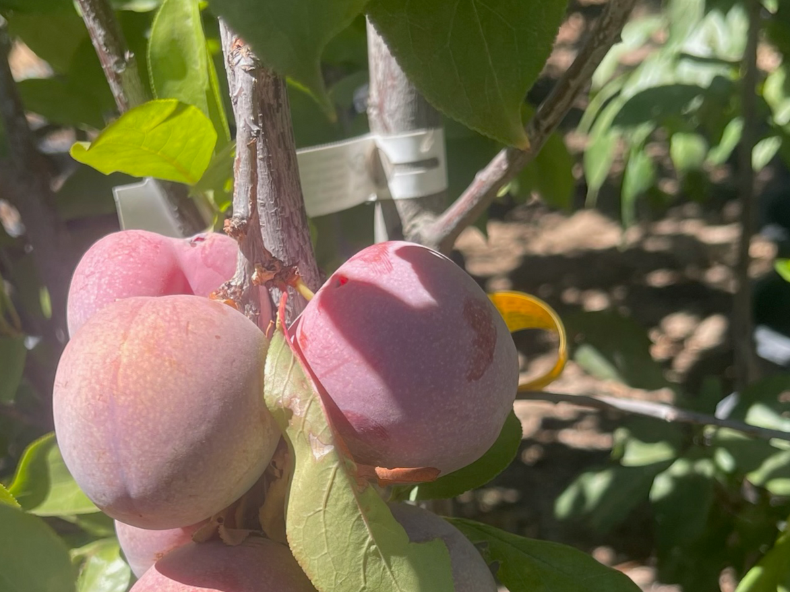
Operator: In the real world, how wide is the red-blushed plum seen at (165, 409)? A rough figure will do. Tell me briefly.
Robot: Approximately 0.05 m.
